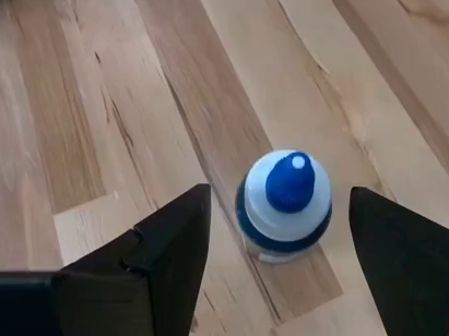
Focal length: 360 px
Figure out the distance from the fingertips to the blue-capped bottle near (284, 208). Around 0.4 inches
